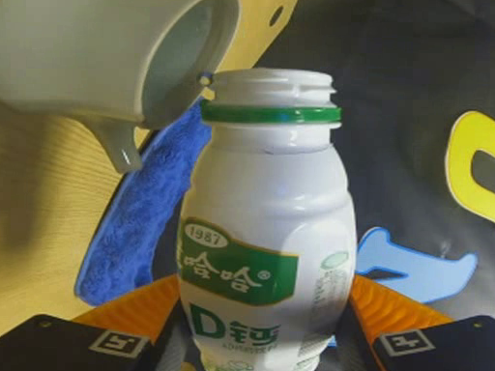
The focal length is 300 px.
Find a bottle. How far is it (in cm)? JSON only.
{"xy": [266, 217], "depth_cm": 7.6}
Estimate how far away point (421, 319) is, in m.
0.08
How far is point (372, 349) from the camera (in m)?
0.07
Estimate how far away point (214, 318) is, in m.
0.09
